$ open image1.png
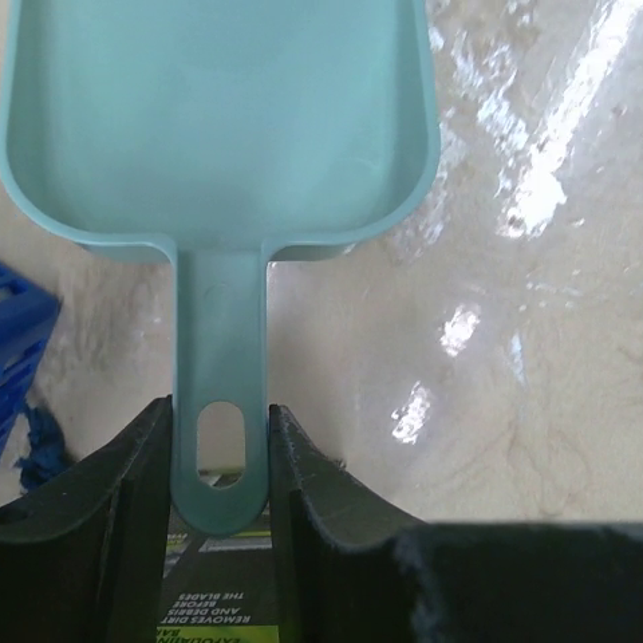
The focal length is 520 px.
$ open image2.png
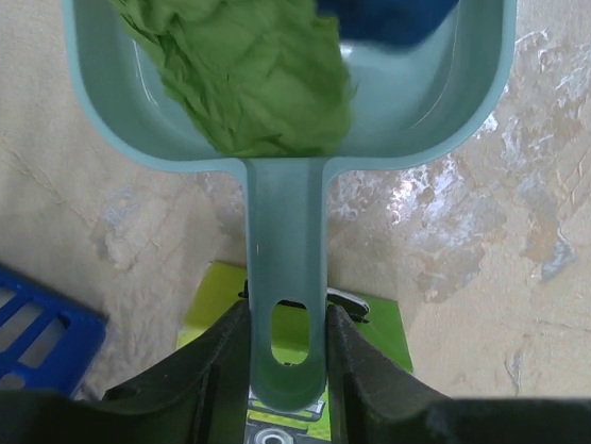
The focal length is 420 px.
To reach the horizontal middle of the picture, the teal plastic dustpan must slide left.
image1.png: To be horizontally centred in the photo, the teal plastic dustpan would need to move right.
